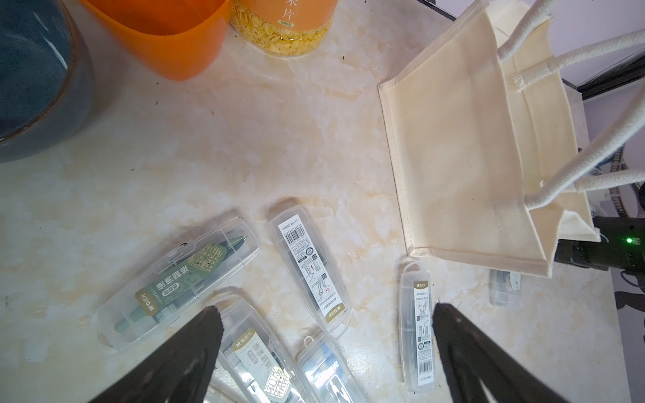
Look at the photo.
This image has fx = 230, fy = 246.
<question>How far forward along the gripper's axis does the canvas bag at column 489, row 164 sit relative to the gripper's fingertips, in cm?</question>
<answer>13.2</answer>
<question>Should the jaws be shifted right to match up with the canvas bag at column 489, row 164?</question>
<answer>yes</answer>
